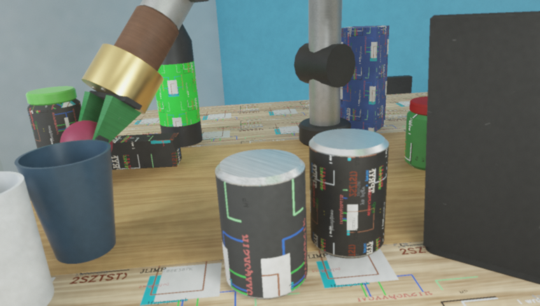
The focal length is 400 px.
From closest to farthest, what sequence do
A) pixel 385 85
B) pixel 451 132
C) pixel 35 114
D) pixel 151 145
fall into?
pixel 451 132
pixel 35 114
pixel 151 145
pixel 385 85

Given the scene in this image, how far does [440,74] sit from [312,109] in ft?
1.33

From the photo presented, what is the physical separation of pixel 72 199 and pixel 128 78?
0.15 metres

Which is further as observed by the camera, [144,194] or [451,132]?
[144,194]

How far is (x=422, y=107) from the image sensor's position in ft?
1.81

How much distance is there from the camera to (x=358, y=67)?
733mm

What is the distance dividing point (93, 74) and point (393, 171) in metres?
0.41

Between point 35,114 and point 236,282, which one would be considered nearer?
point 236,282

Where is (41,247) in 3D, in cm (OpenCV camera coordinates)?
(-19.5, 8.0, 34.2)

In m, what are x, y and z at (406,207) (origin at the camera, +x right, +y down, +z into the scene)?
(0.162, 0.064, 0.476)

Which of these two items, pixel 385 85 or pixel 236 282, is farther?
pixel 385 85

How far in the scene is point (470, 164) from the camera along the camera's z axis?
12.63 inches

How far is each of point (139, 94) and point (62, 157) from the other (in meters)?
0.11

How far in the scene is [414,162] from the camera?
580 mm

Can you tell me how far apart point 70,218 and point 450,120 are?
34.5 cm

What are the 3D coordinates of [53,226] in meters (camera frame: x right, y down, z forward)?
(-0.205, 0.070, 0.380)

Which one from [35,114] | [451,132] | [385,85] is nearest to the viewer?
[451,132]

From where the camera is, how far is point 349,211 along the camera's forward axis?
364mm

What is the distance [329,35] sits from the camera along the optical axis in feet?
2.13

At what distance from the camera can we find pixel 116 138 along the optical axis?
65.2 centimetres

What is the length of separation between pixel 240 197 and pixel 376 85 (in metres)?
0.51

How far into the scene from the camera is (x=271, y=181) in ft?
0.98

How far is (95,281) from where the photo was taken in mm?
372
